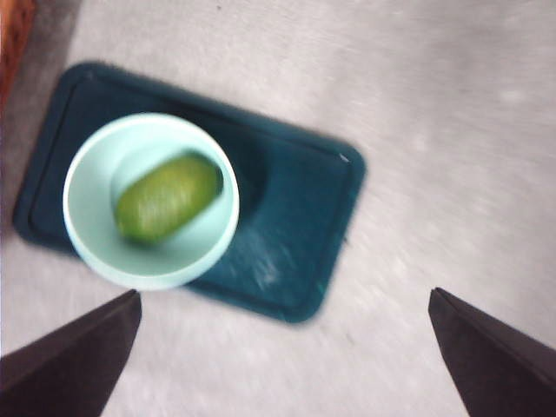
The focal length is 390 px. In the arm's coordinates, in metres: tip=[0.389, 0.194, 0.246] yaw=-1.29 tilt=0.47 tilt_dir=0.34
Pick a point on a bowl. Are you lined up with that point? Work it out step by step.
Bowl: pixel (86, 248)
Spot straight below the gripper: (290, 265)
Offset right in the picture ≈ -0.142 m
Offset up in the picture ≈ 0.013 m
Picture right, in the arm's axes = (cos(yaw), sin(yaw)) = (cos(-1.29), sin(-1.29)) = (0.277, -0.961)
Picture up, in the arm's axes = (-sin(yaw), cos(yaw)) = (0.961, 0.277)
Move = offset right × picture right + offset up × picture up = -0.142 × (0.277, -0.961) + 0.013 × (0.961, 0.277) = (-0.027, 0.140) m
Goal = tip + move = (0.389, 0.194) + (-0.027, 0.140) = (0.362, 0.334) m
Length of the move = √((-0.027)² + 0.140²) = 0.143 m
Lined up (within 0.02 m)? 0.143 ≥ 0.02, so no
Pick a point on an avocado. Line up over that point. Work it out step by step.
Avocado: pixel (166, 198)
Spot straight below the gripper: (290, 265)
Offset right in the picture ≈ -0.090 m
Offset up in the picture ≈ 0.050 m
Picture right, in the arm's axes = (cos(yaw), sin(yaw)) = (cos(-1.29), sin(-1.29)) = (0.277, -0.961)
Picture up, in the arm's axes = (-sin(yaw), cos(yaw)) = (0.961, 0.277)
Move = offset right × picture right + offset up × picture up = -0.090 × (0.277, -0.961) + 0.050 × (0.961, 0.277) = (0.023, 0.100) m
Goal = tip + move = (0.389, 0.194) + (0.023, 0.100) = (0.412, 0.294) m
Length of the move = √(0.023² + 0.100²) = 0.103 m
Lined up before the move (within 0.02 m)? 0.103 ≥ 0.02, so no
